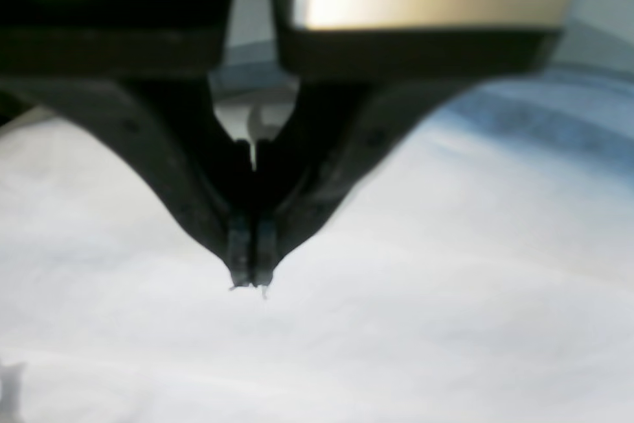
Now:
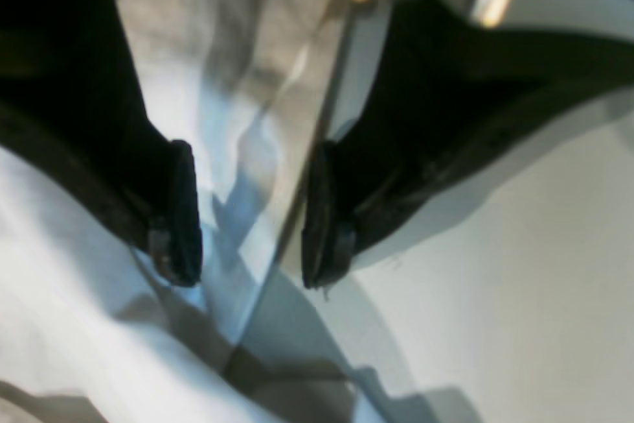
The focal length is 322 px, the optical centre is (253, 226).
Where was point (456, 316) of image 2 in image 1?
out of view
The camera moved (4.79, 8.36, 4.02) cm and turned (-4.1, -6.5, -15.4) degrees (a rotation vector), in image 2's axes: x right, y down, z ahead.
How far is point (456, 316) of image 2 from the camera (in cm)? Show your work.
In image 1: out of view, so can't triangulate
Depth by eye: about 9.6 cm
